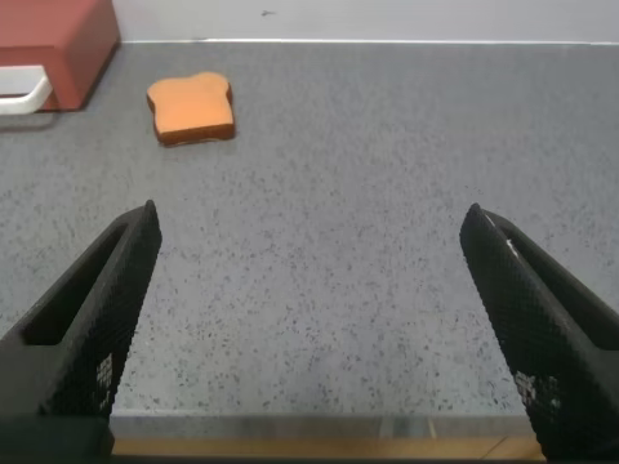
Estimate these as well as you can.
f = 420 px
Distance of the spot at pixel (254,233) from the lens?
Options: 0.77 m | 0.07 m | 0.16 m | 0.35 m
0.35 m
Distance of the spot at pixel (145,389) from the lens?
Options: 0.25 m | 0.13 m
0.25 m
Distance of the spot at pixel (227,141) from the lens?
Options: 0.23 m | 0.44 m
0.44 m
